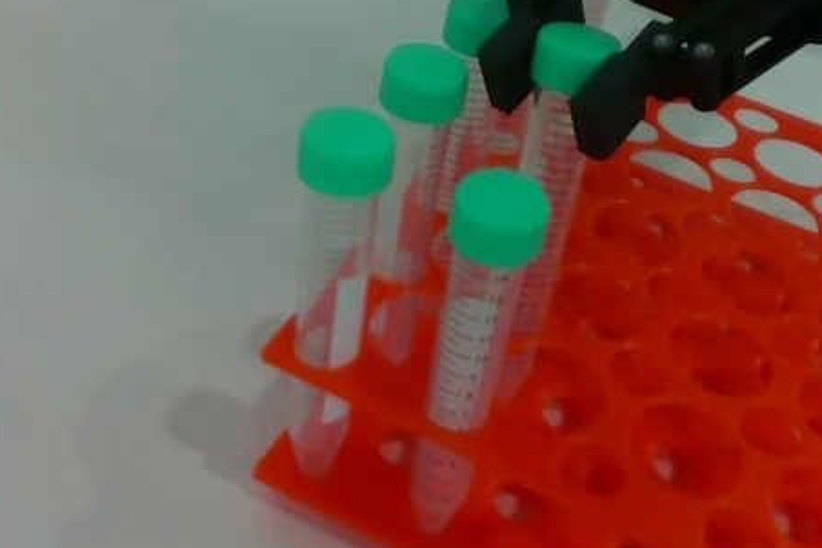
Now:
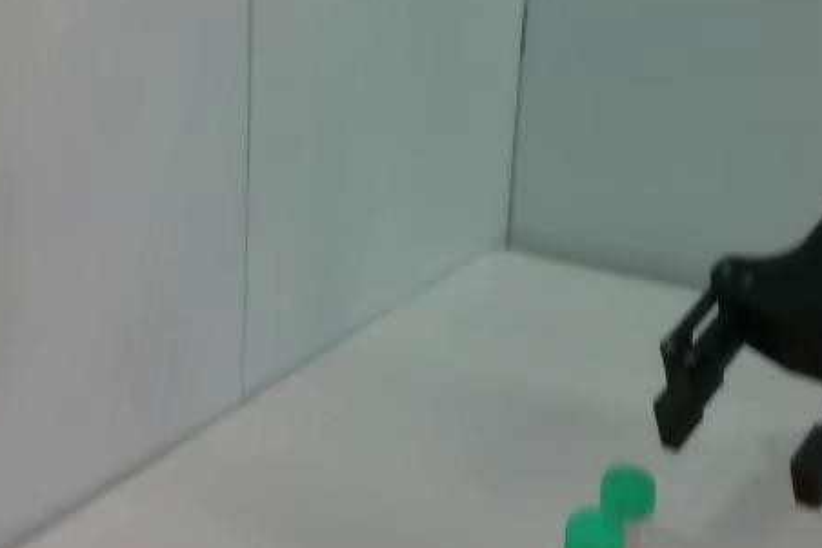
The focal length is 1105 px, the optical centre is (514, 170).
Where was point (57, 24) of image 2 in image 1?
out of view
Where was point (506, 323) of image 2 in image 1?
out of view
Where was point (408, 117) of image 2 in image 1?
out of view
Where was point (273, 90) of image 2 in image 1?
out of view
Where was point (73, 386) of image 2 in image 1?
out of view
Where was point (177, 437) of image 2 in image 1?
out of view
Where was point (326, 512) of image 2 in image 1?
out of view
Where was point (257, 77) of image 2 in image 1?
out of view
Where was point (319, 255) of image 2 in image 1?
out of view
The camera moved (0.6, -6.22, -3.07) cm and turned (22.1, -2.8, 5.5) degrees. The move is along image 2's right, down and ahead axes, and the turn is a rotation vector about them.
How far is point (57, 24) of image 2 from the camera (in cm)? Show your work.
Same point in image 1: out of view, so can't triangulate
Depth ≈ 50.5 cm
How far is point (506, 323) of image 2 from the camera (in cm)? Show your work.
Same point in image 1: out of view, so can't triangulate
Depth ≈ 85.4 cm
